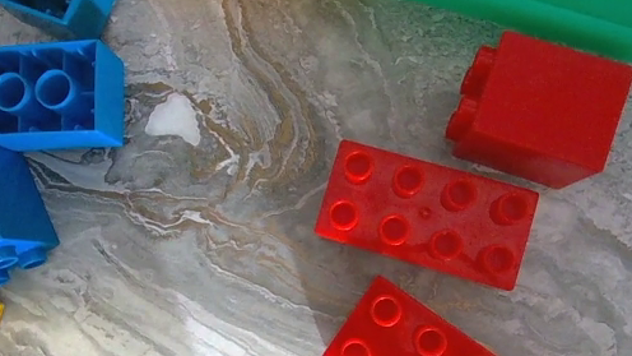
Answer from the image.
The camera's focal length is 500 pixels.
What's the square red brick at x=544, y=106's width, in inches? No need to be exact. Return JSON.
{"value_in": 2}
